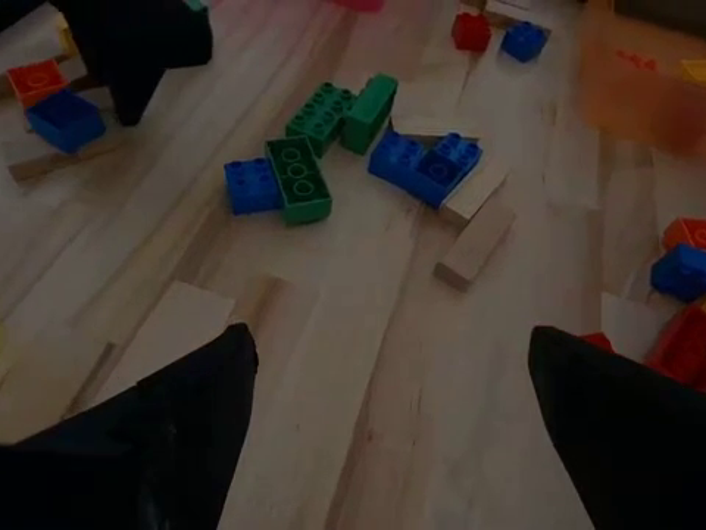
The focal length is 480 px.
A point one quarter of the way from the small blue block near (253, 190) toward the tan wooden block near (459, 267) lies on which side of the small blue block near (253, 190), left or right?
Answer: Right.
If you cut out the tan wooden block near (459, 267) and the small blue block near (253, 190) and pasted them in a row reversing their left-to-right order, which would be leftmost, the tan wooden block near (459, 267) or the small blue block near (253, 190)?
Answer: The tan wooden block.
